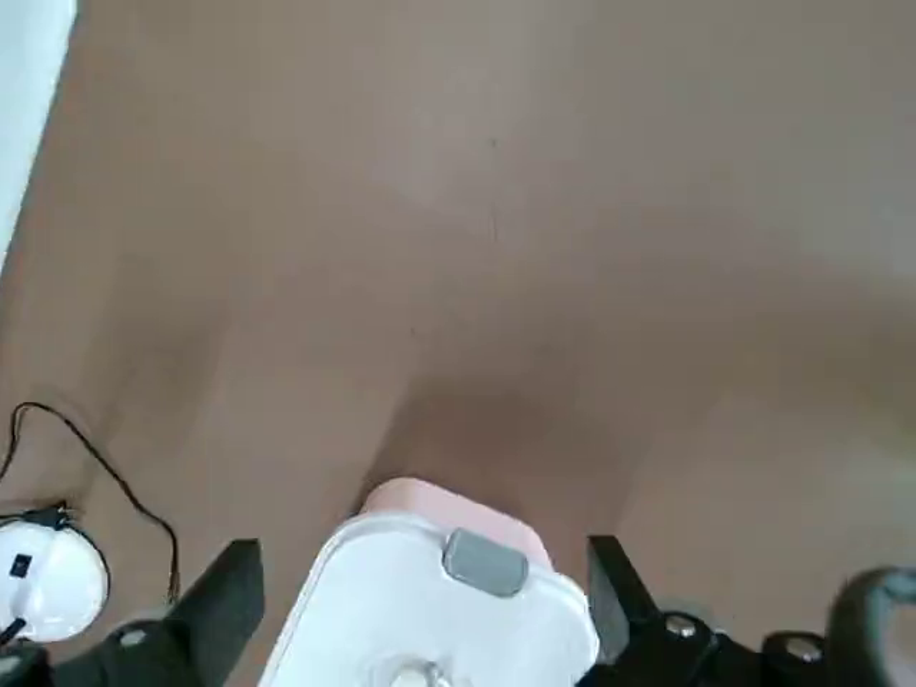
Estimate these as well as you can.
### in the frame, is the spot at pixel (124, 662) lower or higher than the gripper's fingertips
In the frame, the spot at pixel (124, 662) appears lower than the gripper's fingertips.

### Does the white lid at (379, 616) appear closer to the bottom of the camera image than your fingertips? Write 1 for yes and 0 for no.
1.

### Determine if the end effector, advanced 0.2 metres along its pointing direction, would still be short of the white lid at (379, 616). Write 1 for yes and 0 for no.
1

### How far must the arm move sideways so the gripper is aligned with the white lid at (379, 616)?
5.4 centimetres to the left, roughly.

